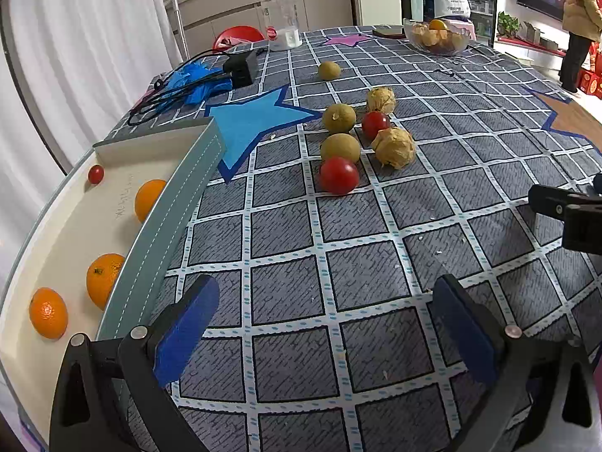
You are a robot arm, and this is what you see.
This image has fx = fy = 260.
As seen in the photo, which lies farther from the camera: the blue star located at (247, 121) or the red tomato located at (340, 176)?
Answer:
The blue star
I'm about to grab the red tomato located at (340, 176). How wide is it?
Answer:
2.4 centimetres
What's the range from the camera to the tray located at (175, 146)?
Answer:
20.9 centimetres
